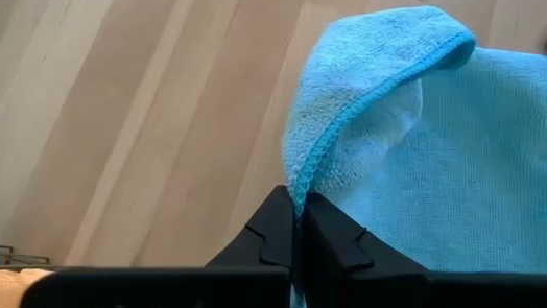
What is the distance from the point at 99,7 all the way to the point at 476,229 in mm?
311

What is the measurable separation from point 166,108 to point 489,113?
22.3cm

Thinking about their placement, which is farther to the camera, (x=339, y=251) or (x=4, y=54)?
(x=4, y=54)

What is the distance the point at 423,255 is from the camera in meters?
0.217

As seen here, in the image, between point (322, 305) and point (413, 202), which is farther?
point (413, 202)

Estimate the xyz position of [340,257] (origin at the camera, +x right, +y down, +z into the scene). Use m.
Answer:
(0.012, 0.019, 0.064)

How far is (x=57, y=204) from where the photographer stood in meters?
0.226

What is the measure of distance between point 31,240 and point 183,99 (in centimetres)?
13.8

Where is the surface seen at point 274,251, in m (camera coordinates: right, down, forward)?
(0.000, 0.019, 0.065)

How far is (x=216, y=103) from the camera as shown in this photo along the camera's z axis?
0.786 ft

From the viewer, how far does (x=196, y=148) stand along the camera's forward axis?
0.234 metres

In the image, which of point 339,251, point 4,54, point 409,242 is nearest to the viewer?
point 339,251

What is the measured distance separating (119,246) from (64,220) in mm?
42

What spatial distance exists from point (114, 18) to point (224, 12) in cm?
8.5

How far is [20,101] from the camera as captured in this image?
0.780 ft

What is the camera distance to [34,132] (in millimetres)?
234

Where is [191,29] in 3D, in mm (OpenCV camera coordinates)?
(-62, -93, 250)

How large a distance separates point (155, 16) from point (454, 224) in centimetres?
25.8

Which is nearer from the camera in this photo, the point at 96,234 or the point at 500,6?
the point at 96,234

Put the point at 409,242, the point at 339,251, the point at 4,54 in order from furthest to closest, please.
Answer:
the point at 4,54, the point at 409,242, the point at 339,251

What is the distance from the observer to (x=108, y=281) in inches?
1.36

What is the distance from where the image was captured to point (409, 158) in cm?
22.8

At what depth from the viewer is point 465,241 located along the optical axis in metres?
0.218
